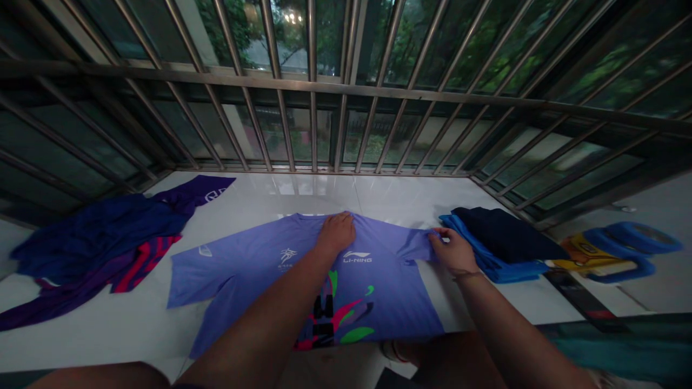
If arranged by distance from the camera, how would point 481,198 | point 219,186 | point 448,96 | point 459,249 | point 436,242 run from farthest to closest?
point 481,198, point 219,186, point 448,96, point 436,242, point 459,249

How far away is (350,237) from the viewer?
473 millimetres

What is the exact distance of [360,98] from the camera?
0.60m

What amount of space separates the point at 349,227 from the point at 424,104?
0.63 m

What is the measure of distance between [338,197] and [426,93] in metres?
0.68

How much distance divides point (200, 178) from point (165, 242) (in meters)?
0.37

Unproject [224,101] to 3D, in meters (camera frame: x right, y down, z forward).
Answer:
(-0.427, -0.426, 0.612)

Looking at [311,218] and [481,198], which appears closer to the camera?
[311,218]

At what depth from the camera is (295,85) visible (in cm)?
47.4

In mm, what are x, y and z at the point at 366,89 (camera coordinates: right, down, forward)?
(76, -402, 509)

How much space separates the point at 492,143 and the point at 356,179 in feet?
2.16

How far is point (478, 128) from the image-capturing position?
2.501 ft

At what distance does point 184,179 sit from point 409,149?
0.94 meters

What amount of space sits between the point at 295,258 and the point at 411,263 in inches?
12.29

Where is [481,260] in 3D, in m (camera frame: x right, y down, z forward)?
(0.380, 0.254, 0.453)

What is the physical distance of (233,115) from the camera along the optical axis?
1.95m

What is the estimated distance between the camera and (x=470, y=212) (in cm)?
54.1

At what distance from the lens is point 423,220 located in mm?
1075

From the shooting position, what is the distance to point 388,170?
855 mm

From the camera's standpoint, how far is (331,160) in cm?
81.9

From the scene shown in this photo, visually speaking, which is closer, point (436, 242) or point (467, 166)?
point (436, 242)

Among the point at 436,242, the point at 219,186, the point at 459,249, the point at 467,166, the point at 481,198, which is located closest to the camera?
the point at 459,249

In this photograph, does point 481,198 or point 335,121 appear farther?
point 481,198
